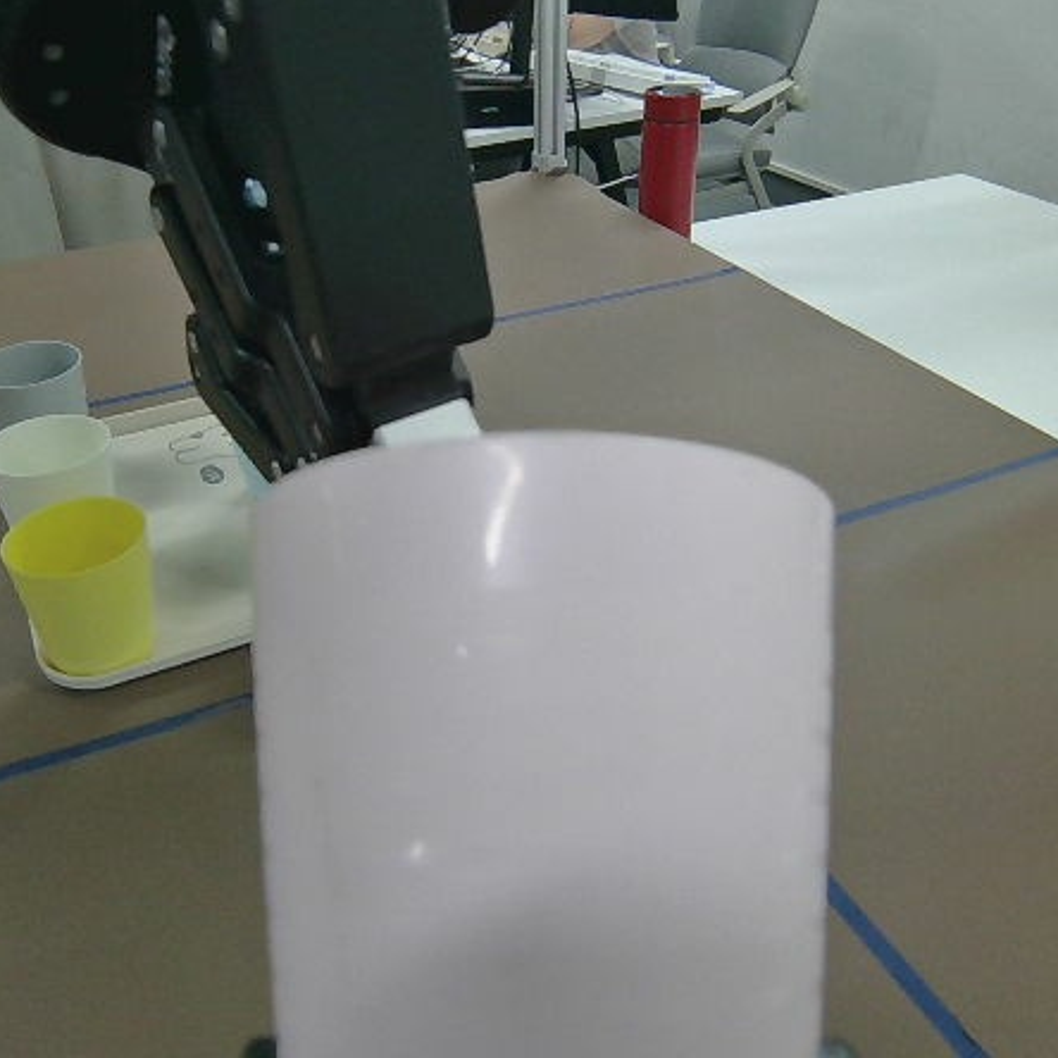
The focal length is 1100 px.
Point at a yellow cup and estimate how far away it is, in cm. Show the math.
Location: (79, 556)
Endpoints: (65, 504), (106, 671)
Size in the image = sqrt((106 - 65)**2 + (671 - 504)**2) = 172 px
True size ~ 9.7 cm
Distance from the camera = focal length * true size / size in the image = 1100 * 9.7 / 172 = 62.0 cm
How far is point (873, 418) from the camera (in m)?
0.840
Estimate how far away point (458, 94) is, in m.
0.197
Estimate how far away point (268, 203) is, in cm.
20.9
